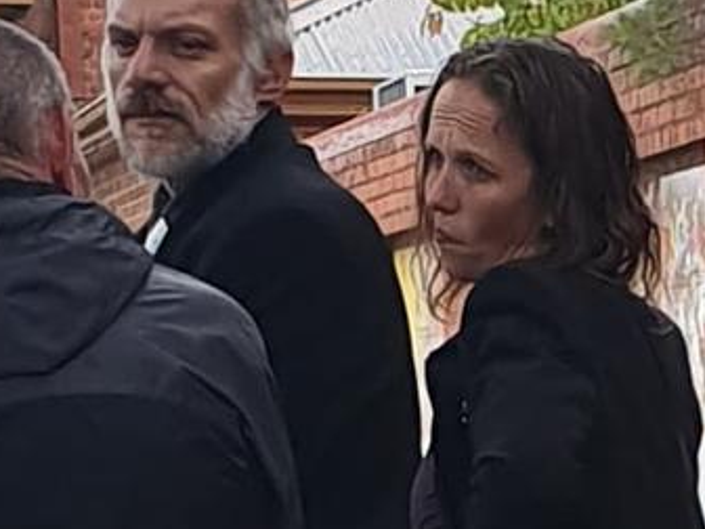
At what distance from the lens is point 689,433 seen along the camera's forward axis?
4.05 meters

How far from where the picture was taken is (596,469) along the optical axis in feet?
12.5

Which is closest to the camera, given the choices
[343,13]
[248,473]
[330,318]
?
[248,473]

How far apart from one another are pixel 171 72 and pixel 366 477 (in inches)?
26.7

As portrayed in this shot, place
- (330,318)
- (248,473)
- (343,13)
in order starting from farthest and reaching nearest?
1. (343,13)
2. (330,318)
3. (248,473)

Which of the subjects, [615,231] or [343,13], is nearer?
[615,231]

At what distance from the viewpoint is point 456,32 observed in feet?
47.1

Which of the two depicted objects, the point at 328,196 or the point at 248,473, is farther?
the point at 328,196

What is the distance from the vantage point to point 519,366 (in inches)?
152

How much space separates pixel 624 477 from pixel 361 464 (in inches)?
21.9

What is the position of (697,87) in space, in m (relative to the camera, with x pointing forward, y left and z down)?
(9.56, -1.14, -0.58)

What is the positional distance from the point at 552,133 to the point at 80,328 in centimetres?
90

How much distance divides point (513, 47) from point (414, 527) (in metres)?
0.70

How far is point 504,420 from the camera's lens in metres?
3.81

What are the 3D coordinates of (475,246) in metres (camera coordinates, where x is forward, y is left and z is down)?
(4.07, -0.17, -0.02)

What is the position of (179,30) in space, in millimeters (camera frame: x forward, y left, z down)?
(4388, 260, -351)

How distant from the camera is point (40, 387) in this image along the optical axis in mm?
3377

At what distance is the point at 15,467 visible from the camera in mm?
3354

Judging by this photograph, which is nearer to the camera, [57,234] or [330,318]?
[57,234]

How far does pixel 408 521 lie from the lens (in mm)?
4281

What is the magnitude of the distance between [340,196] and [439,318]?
1040 mm

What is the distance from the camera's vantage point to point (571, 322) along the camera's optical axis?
3881 mm

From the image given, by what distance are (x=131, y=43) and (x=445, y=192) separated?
0.63 metres
